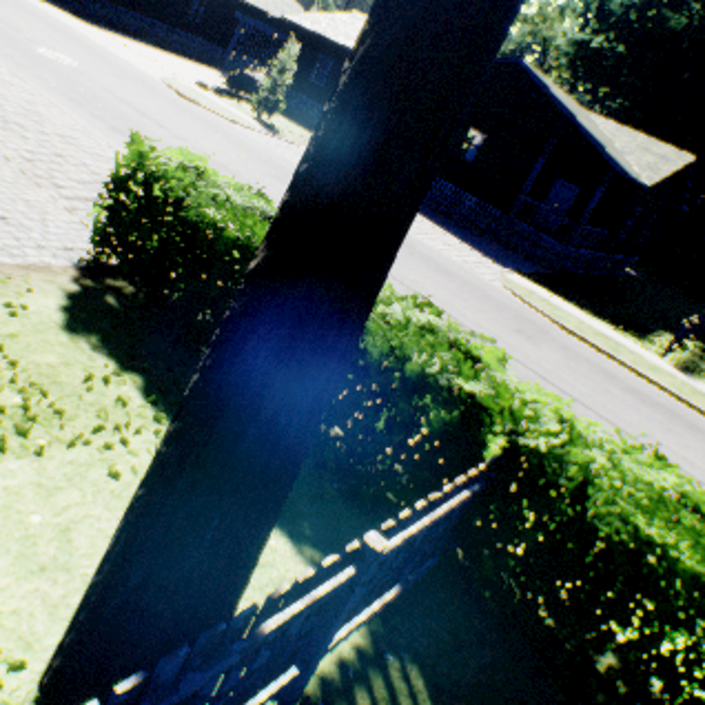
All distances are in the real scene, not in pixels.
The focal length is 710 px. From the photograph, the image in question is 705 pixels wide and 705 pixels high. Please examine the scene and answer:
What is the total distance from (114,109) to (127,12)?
2553 cm

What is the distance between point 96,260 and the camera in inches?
335

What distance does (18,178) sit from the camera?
407 inches

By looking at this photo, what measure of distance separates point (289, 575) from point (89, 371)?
2.73 meters

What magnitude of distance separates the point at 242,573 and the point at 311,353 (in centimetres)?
126

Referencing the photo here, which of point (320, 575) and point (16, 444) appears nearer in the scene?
point (320, 575)

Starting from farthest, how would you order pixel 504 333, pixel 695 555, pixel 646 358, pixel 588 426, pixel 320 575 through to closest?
pixel 646 358, pixel 504 333, pixel 588 426, pixel 695 555, pixel 320 575

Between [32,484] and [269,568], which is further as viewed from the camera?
[269,568]

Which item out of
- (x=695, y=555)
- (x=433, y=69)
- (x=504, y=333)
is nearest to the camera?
(x=433, y=69)

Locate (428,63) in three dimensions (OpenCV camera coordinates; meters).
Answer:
(0.30, -1.16, 2.71)

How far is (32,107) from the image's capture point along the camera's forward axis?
13946 millimetres

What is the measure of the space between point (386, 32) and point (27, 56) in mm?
19838

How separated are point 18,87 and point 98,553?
13675mm

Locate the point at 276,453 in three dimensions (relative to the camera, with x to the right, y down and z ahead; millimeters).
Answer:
(-371, 453, 3451)

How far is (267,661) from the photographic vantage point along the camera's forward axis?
427 centimetres

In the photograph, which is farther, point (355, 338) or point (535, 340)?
point (535, 340)

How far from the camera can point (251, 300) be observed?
322cm

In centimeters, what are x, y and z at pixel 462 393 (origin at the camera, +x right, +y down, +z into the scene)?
(100, 33, 683)

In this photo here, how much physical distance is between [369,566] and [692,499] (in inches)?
133

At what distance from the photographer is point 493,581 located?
21.0 feet

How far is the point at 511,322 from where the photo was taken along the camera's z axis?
16980 millimetres

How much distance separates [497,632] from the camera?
21.6 feet

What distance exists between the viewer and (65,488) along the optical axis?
17.8 feet
